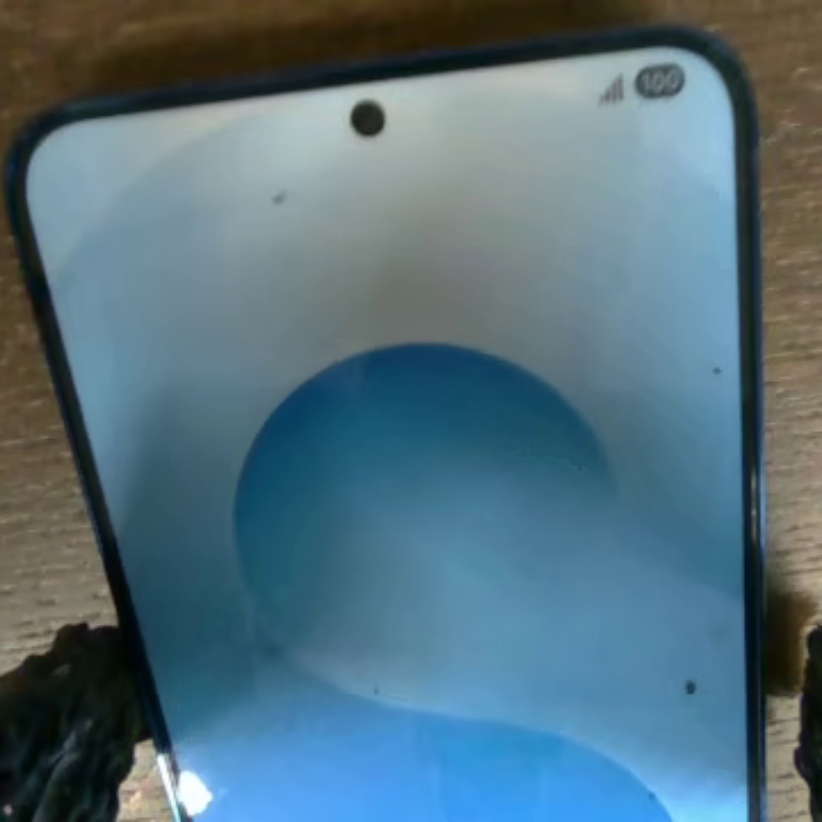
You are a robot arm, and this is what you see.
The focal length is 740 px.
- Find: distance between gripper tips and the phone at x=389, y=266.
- about 5.3 cm
